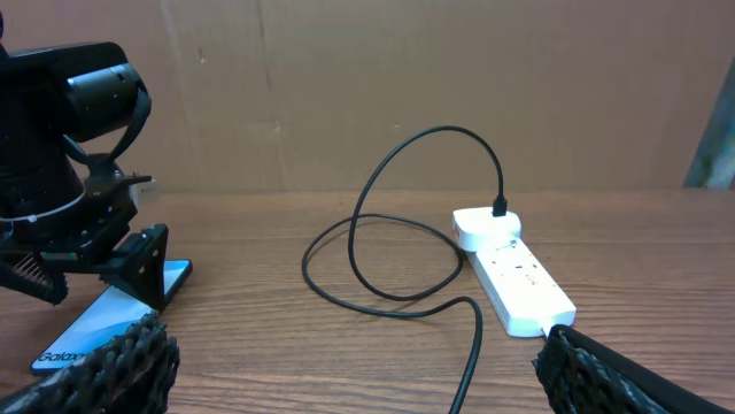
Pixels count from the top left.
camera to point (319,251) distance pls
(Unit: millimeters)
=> 467 mm
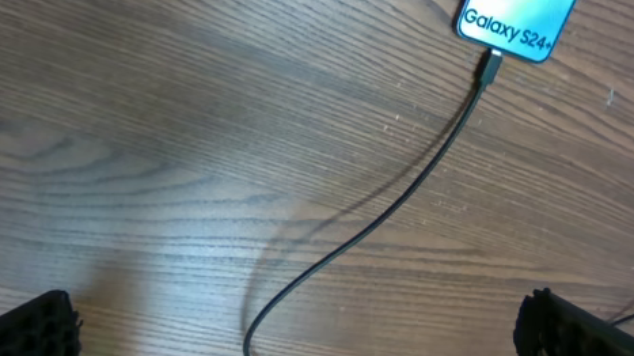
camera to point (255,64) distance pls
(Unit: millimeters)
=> 275 mm
